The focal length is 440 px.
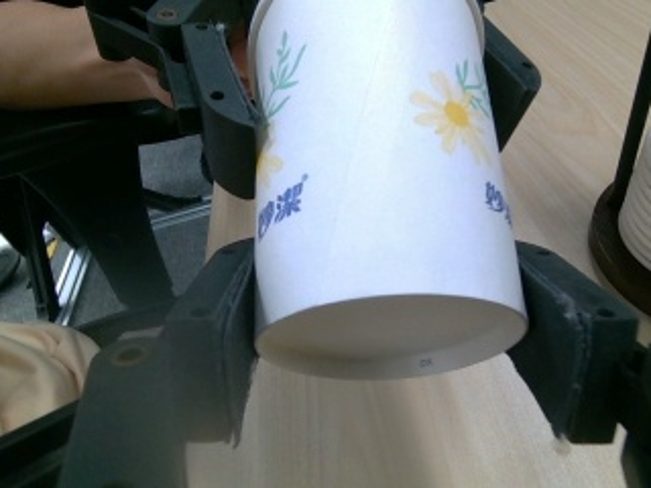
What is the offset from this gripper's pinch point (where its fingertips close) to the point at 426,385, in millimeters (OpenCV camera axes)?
(30, 54, 76)

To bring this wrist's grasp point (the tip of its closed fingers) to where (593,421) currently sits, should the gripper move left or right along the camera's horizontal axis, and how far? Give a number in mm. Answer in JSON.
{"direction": "right", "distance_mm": 30}

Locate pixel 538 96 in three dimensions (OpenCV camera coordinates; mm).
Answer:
(152, -105, 308)

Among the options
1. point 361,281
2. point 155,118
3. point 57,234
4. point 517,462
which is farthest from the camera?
point 57,234

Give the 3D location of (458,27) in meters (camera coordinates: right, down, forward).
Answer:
(0.025, -0.041, 0.082)

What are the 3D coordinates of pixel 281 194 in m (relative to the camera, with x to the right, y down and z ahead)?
(-0.007, -0.008, 0.071)

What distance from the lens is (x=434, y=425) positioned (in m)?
0.176

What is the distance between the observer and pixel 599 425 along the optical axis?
6.9cm

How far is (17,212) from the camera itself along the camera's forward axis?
1.163 metres

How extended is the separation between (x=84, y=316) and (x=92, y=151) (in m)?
1.030

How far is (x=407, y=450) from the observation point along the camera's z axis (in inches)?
6.79

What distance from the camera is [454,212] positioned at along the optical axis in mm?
65

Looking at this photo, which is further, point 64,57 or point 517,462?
point 64,57

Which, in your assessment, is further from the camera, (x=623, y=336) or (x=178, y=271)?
(x=178, y=271)

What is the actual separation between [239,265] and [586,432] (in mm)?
64

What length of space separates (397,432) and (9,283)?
1535 millimetres

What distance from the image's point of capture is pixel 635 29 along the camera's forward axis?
1.105 feet

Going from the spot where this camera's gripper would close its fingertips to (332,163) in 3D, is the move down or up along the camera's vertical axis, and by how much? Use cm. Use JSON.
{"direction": "up", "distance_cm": 1.9}

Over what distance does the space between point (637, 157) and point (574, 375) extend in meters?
0.161

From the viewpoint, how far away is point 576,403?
0.224 ft

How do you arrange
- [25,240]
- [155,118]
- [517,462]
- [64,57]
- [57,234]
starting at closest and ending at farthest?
[517,462], [64,57], [155,118], [25,240], [57,234]

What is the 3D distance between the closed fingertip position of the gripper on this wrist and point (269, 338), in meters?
0.045

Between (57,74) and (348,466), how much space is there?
12.69 inches

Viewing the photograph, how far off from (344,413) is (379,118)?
15.2cm

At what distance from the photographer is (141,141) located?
14.29 inches

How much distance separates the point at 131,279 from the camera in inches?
19.46
